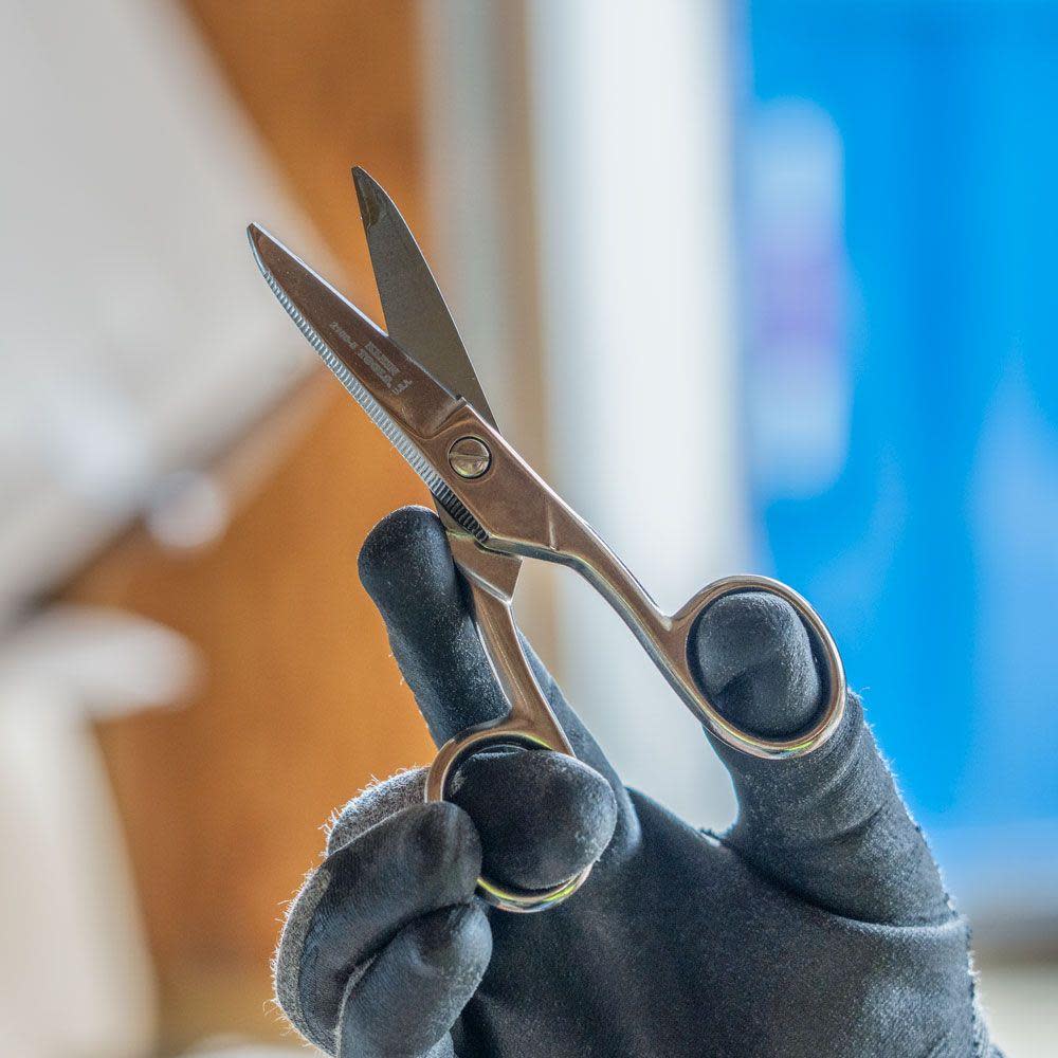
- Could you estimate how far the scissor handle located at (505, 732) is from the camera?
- 330 millimetres.
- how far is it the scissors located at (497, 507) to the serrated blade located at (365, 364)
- 38 millimetres.
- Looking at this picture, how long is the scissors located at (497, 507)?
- 142 millimetres.
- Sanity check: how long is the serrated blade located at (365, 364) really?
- 76 millimetres.
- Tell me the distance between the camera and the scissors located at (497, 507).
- 342 millimetres.
